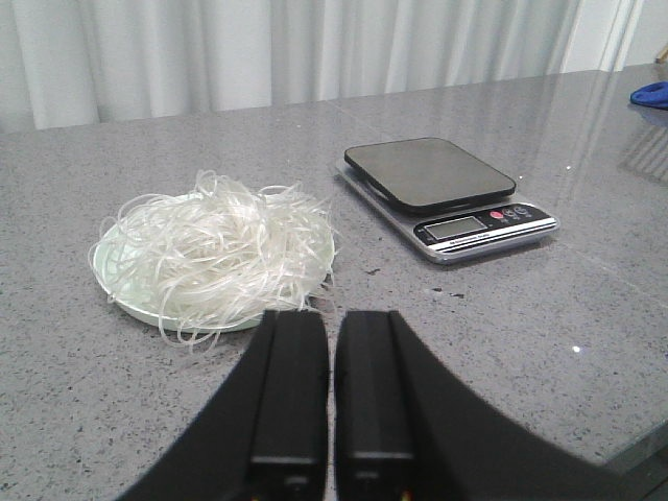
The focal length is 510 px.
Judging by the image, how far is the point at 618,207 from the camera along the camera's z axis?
55.2cm

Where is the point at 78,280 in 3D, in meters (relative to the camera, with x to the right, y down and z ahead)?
(-0.195, 0.040, 0.392)

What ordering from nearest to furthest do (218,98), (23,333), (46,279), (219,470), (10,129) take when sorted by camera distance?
(219,470) → (23,333) → (46,279) → (10,129) → (218,98)

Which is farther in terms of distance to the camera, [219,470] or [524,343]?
[524,343]

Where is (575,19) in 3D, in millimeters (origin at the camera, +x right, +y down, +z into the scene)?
(481, -416, 1033)

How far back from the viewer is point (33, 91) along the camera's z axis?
632mm

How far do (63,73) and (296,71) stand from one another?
1.090 ft

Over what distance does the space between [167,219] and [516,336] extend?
26.1 cm

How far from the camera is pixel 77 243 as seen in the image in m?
0.44

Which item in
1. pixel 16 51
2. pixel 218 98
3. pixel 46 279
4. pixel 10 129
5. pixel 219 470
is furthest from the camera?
pixel 218 98

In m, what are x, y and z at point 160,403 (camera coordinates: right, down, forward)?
(-0.101, 0.102, 0.299)

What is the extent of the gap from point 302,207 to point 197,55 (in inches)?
17.14

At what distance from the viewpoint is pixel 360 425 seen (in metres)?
0.08

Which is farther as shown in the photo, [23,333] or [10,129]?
[10,129]

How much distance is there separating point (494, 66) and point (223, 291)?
85.2cm

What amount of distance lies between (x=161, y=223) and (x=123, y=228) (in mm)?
42

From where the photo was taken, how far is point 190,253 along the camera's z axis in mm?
339

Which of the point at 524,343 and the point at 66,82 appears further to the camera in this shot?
the point at 66,82

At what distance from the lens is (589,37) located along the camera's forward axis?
3.490ft

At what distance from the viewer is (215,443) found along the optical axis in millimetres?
71

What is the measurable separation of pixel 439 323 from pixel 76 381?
9.48 inches

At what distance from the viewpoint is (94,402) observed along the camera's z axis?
29.7 cm

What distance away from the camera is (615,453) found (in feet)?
0.94
